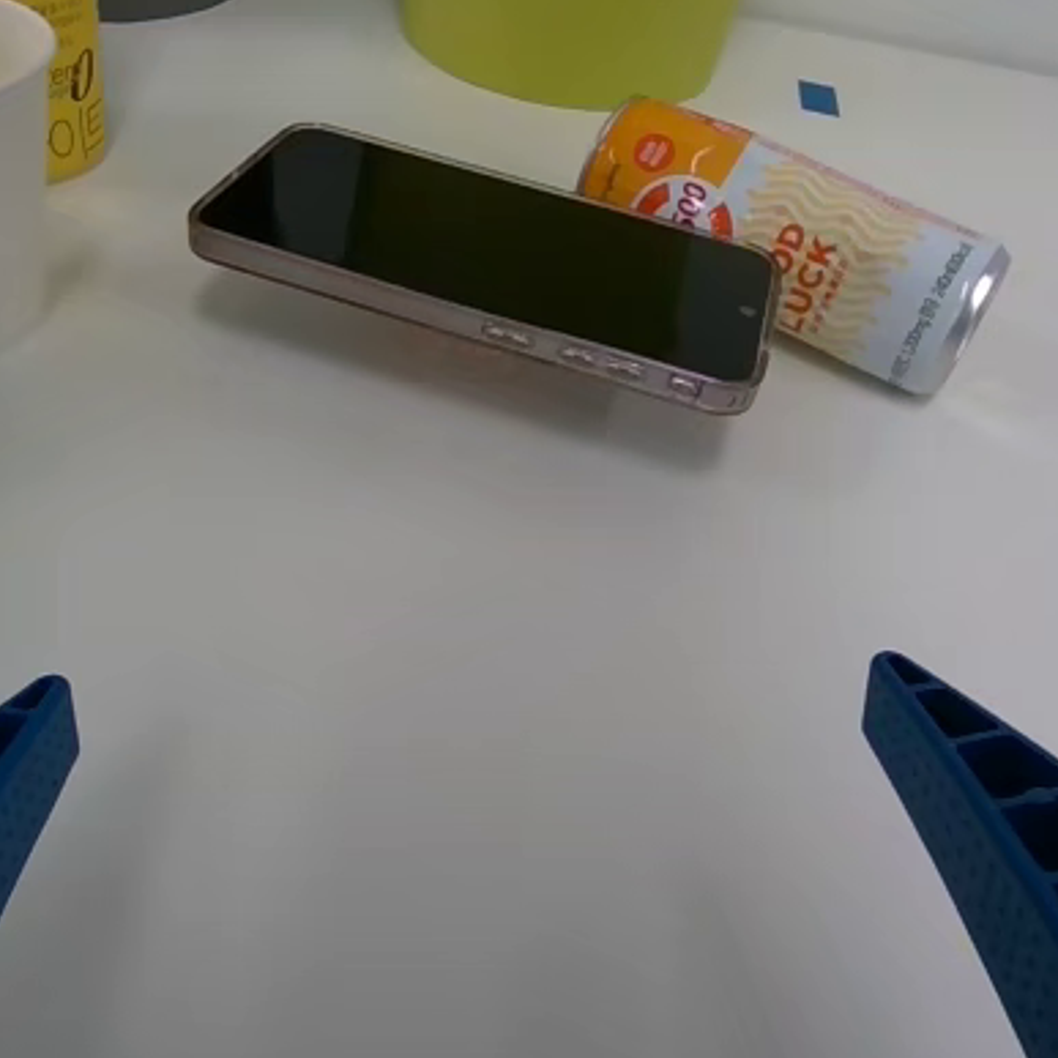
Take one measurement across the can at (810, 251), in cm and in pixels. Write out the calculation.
Actual size ≈ 13.2 cm
Opposite edges: (592, 150), (974, 327)
Size in the image = sqrt((974 - 592)^2 + (327 - 150)^2) = 421 px
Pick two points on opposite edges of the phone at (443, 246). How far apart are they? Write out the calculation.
Actual size ≈ 16.0 cm
Opposite edges: (221, 183), (768, 340)
Size in the image = sqrt((768 - 221)^2 + (340 - 183)^2) = 569 px
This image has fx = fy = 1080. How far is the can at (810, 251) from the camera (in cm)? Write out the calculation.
Depth = focal length * actual size / size in the image = 1080 * 13.2 / 421 = 33.9 cm
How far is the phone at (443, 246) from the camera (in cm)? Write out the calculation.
Depth = focal length * actual size / size in the image = 1080 * 16.0 / 569 = 30.4 cm
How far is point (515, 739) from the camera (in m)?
0.23
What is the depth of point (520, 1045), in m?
0.18
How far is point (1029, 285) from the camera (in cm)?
41.3
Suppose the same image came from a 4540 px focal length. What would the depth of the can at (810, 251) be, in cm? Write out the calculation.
Depth = focal length * actual size / size in the image = 4540 * 13.2 / 421 = 142.3 cm
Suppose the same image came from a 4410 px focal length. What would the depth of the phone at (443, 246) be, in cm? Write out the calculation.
Depth = focal length * actual size / size in the image = 4410 * 16.0 / 569 = 124.0 cm
